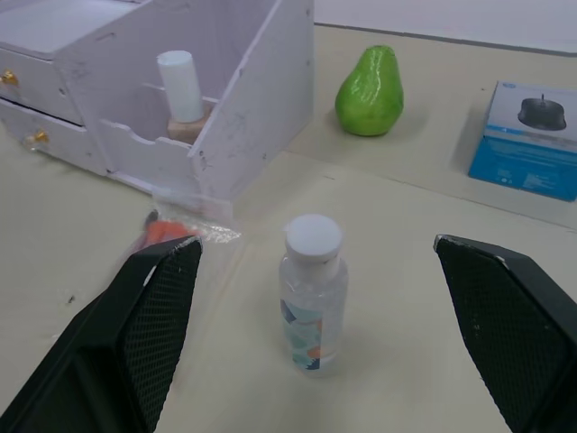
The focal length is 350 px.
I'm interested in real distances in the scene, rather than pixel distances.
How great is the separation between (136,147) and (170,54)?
80 mm

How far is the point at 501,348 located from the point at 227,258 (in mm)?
208

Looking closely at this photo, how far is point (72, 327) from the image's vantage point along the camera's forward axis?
0.06m

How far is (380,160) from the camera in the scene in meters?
0.34

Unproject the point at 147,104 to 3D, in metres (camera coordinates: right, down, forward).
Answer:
(-0.131, -0.102, 0.327)

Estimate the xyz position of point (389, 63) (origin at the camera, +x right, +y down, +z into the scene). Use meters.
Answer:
(0.100, -0.149, 0.347)

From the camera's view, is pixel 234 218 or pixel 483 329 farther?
pixel 234 218

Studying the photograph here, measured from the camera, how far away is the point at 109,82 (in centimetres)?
29.3

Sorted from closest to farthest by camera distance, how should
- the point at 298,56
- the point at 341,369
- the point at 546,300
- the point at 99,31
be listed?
the point at 546,300
the point at 341,369
the point at 99,31
the point at 298,56

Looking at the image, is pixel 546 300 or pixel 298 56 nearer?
pixel 546 300

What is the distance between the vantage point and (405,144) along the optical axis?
36.1cm

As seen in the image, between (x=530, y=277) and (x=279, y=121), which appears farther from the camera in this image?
(x=279, y=121)

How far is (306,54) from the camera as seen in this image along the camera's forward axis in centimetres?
34.8

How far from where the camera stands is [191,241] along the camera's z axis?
0.10 meters

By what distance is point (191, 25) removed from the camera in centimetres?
35.2

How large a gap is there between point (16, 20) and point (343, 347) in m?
0.39

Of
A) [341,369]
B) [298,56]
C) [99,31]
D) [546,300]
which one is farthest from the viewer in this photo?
[298,56]

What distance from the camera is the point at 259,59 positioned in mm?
281

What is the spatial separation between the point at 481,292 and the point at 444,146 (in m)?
0.31

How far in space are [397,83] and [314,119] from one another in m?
0.10

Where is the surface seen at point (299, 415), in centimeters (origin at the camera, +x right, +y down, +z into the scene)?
(0.6, 10.4, 18.2)

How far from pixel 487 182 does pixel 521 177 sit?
0.085ft

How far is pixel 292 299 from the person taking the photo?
0.16 meters
